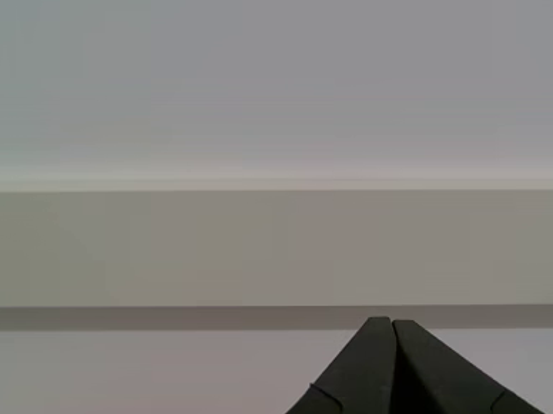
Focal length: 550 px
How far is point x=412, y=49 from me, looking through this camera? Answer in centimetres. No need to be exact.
Estimated at 39 cm.
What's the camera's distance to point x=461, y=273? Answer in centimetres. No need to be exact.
Close to 41 cm.
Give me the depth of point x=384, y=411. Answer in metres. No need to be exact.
Roughly 0.06 m.
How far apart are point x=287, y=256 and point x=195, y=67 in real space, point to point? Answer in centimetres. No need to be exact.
That's roughly 15 cm.
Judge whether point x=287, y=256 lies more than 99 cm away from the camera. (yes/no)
No
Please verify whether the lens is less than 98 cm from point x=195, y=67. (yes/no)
Yes
